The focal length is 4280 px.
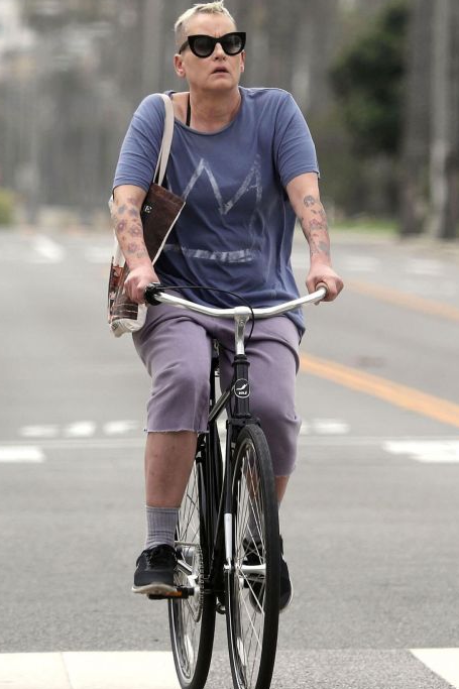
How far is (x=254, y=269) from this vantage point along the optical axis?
12.4 meters

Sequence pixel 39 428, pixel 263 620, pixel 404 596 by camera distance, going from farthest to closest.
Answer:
pixel 39 428 > pixel 404 596 > pixel 263 620

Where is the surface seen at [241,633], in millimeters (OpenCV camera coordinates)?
(34, 800, 11865)

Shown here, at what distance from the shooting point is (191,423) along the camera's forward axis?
12.0 meters

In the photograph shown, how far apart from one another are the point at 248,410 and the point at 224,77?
110 centimetres

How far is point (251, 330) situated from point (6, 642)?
95.8 inches

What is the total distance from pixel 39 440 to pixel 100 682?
13716mm

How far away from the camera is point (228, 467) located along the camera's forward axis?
11984 mm

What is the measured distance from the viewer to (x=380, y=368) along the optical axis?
37158 mm

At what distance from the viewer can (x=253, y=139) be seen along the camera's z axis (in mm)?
12478

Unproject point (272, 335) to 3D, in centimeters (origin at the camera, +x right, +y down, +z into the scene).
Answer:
(12, -3, 1223)

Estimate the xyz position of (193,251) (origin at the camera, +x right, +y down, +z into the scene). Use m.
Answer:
(-0.11, -0.27, 12.38)

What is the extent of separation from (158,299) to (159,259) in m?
0.82

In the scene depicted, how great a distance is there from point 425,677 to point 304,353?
27.1m

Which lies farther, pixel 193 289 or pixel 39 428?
pixel 39 428

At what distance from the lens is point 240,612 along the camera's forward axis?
39.0ft

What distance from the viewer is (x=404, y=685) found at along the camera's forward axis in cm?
1269

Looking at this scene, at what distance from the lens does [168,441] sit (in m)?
12.1

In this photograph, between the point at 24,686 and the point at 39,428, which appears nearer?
the point at 24,686

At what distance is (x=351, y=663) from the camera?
1346cm

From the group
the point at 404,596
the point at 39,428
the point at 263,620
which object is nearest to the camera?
the point at 263,620

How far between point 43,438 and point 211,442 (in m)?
14.2

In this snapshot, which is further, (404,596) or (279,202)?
(404,596)
